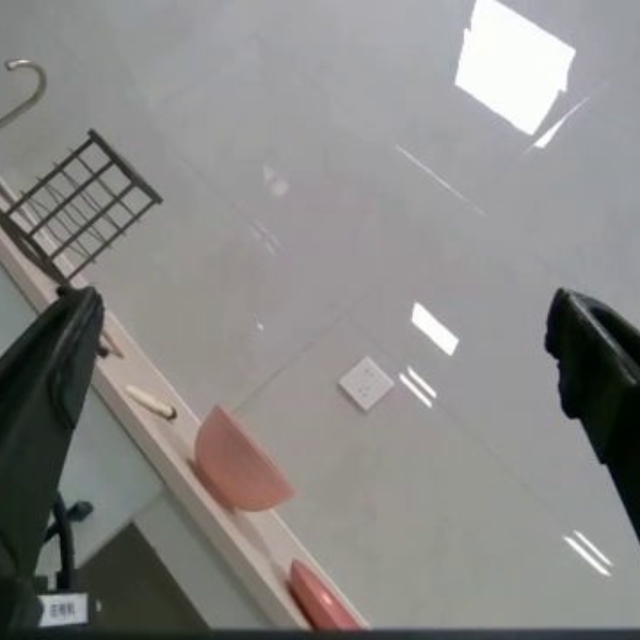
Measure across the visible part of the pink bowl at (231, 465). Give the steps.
Actual span: about 12.5 cm
Opposite edges: (199, 427), (267, 508)
Apparent span = sqrt((267 - 199)^2 + (508 - 427)^2) = 106 px
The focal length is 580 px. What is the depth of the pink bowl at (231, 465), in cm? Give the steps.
Distance from the camera = focal length * actual span / apparent span = 580 * 12.5 / 106 = 68.4 cm
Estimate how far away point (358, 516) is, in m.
1.120
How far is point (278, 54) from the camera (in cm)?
162.0
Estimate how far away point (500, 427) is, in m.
1.134
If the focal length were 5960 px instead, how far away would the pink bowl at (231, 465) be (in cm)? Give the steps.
Distance from the camera = focal length * actual span / apparent span = 5960 * 12.5 / 106 = 702.8 cm
